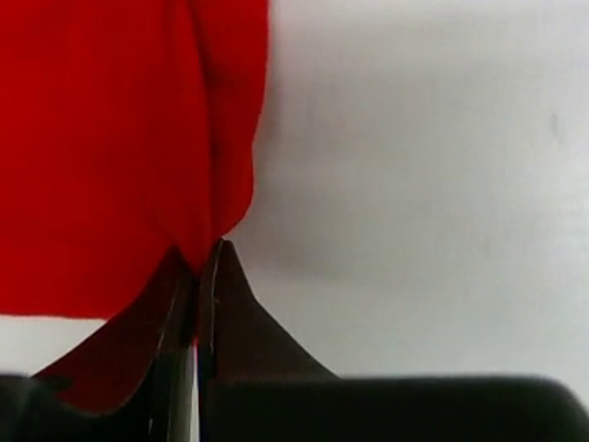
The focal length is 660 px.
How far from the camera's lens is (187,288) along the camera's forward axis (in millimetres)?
112

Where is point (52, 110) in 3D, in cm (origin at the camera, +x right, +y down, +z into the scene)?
(-5.8, -2.6, 15.0)

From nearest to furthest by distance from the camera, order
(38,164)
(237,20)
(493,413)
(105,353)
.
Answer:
(493,413)
(105,353)
(237,20)
(38,164)

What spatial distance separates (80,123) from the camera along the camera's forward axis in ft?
0.49

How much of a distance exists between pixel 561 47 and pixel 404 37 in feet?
0.10

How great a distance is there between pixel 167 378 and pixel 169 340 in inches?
0.52

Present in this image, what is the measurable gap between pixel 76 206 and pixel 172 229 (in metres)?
0.03

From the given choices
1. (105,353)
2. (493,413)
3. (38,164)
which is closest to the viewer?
(493,413)

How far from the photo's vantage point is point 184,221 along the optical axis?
5.82 inches

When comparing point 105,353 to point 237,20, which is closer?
point 105,353

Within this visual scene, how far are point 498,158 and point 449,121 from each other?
0.01 metres

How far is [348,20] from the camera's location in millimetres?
136

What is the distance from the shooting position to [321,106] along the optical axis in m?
0.14

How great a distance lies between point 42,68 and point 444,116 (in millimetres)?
92

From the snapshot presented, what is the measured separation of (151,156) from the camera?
0.481ft

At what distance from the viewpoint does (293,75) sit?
143 millimetres

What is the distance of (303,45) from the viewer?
0.14m

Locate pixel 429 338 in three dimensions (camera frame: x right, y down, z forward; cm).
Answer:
(3.2, 2.8, 16.4)

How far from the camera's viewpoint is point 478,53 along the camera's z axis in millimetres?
134

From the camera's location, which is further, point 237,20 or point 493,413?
point 237,20

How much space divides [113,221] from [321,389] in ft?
0.44

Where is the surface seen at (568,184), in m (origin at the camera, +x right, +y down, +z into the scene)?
(0.057, -0.008, 0.142)

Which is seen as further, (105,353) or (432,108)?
(432,108)
